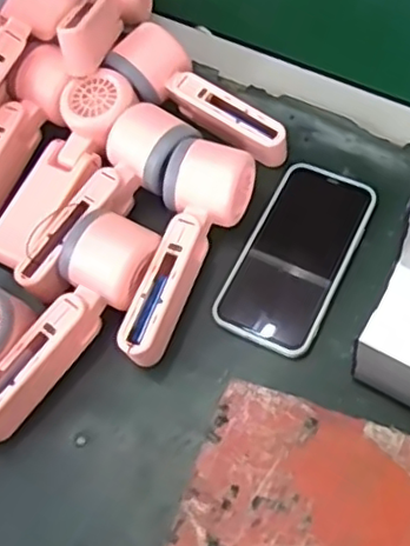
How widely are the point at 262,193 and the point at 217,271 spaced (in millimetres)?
74

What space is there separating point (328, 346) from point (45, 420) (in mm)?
196

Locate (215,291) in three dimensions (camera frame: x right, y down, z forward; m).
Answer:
(0.008, 0.012, 0.496)

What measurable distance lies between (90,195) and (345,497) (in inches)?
10.55

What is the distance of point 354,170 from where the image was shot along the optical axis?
535 millimetres

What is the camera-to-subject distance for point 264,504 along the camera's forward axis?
0.401m

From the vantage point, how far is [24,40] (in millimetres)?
540

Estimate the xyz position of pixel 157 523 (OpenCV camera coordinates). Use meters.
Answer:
(-0.027, 0.153, 0.449)

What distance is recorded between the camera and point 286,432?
16.38 inches

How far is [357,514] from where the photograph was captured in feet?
1.282

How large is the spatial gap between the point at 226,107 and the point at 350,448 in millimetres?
277

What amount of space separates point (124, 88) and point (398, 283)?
265mm

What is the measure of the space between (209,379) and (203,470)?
7.7 centimetres

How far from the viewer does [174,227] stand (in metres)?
0.484

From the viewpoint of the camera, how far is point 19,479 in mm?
471

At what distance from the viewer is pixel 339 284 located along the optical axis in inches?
19.17

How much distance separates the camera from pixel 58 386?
491 mm

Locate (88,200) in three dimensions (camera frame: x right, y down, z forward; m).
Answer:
(-0.082, -0.054, 0.502)
